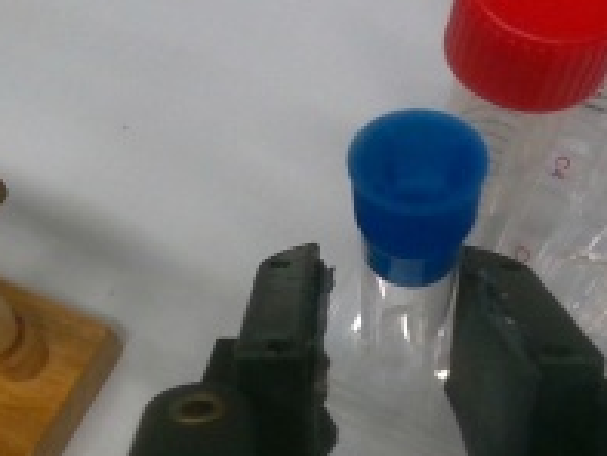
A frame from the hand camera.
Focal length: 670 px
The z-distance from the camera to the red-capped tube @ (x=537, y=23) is 76 mm.
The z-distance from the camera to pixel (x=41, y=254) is 211 mm.
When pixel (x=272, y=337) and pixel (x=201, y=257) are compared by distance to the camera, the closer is pixel (x=272, y=337).
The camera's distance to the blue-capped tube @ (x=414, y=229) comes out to 71 mm.
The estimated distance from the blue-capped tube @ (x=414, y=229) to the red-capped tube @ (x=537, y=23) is 28 mm.
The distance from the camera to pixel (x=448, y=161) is 69 mm.
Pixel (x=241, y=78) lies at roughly 246 mm from the camera.
